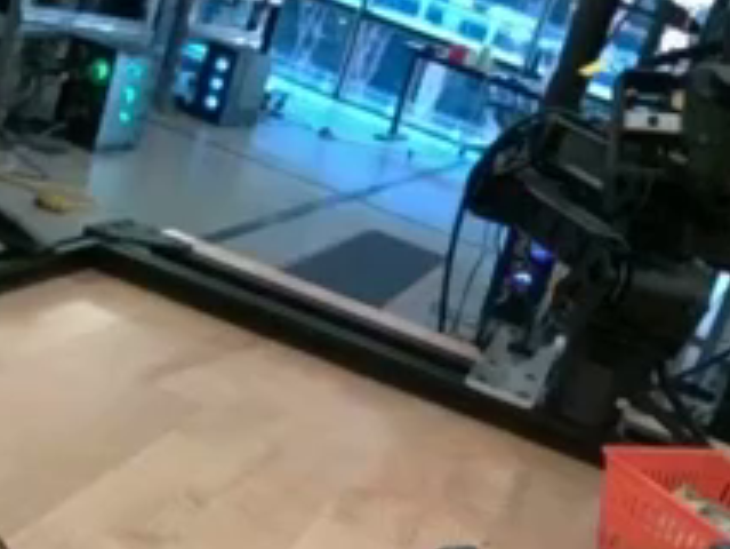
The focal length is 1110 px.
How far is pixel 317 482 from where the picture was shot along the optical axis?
23.18 inches

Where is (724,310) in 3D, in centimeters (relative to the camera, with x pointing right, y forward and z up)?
(44.9, 134.7, -4.4)

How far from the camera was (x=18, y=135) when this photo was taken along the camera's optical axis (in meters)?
4.556

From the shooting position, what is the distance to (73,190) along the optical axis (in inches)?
156.80

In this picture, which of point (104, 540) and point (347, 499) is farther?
point (347, 499)

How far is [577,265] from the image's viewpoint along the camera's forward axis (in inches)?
29.60

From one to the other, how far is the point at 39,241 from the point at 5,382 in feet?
0.632

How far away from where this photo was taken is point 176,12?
4.960 meters

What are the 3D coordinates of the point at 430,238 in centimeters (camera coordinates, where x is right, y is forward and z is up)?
(27.2, 452.1, 13.8)

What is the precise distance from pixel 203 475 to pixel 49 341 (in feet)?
0.531

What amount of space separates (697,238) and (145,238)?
0.419 m

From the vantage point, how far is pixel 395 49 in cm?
497.3

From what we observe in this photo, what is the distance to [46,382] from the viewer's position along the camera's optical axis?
0.609m

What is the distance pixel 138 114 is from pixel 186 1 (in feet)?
1.889

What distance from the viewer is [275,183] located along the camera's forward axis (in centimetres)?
473.4

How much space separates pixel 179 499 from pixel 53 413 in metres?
0.091

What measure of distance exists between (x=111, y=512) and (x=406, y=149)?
15.028 feet

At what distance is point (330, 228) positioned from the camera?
169.95 inches

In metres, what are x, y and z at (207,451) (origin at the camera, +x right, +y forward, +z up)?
(-0.081, 0.588, -0.093)
